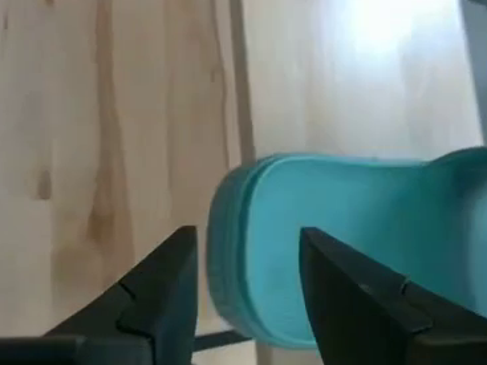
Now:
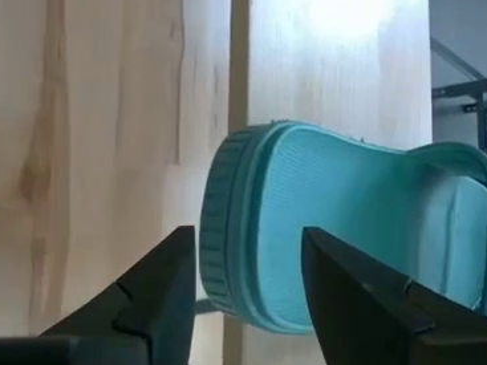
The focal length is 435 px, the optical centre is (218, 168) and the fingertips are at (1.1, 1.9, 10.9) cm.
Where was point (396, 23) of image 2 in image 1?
[419, 35]
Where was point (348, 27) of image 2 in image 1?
[366, 49]
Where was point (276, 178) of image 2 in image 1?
[269, 208]
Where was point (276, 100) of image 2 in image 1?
[284, 132]
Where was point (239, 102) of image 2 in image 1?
[246, 141]
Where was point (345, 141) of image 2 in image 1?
[348, 164]
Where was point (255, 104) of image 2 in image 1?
[261, 140]
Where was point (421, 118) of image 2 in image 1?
[464, 123]
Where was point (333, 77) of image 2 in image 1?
[349, 101]
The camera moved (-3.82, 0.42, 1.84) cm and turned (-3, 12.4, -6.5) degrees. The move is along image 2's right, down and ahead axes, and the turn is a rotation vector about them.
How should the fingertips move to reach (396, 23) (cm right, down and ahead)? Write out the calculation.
Same point in image 1: (419, 35)
Lens distortion: small
Corrected for the turn = (419, 35) rotated by (3, -12.4, 6.5) degrees = (330, 38)
Disparity in x = 330 − 396 = -66 px
Pixels from centre = 330 − 218 = 112 px
Depth = (focal length × move right − pixels from centre × move ahead) / disparity = (435 × (-3.82) − 112 × 1.84) / (-66) = (-1661.7 − 206.08) / (-66) = -1867.78 / (-66) = 28.3 cm
Right of the camera = (x − centre x) × depth / focal length = (396 − 218) × 28.3 / 435 = 11.6 cm
Down from the camera = (y − centre y) × depth / focal length = (23 − 168) × 28.3 / 435 = -9.4 cm
Offset = (right, down, depth) − fingertips = (11.6, -9.4, 28.3) − (1.1, 1.9, 10.9) = (10.5, -11.3, 17.4) cm
Between the fingers? no
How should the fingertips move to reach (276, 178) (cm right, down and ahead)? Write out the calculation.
Same point in image 1: (269, 208)
Lens distortion: small
Corrected for the turn = (269, 208) rotated by (3, -12.4, 6.5) degrees = (171, 185)
Disparity in x = 171 − 276 = -105 px
Pixels from centre = 171 − 218 = -47 px
Depth = (focal length × move right − pixels from centre × move ahead) / disparity = (435 × (-3.82) − (-47) × 1.84) / (-105) = (-1661.7 − (-86.48)) / (-105) = -1575.22 / (-105) = 15.0 cm
Right of the camera = (x − centre x) × depth / focal length = (276 − 218) × 15.0 / 435 = 2.0 cm
Down from the camera = (y − centre y) × depth / focal length = (178 − 168) × 15.0 / 435 = 0.3 cm
Offset = (right, down, depth) − fingertips = (2.0, 0.3, 15.0) − (1.1, 1.9, 10.9) = (0.9, -1.6, 4.1) cm
Between the fingers? no
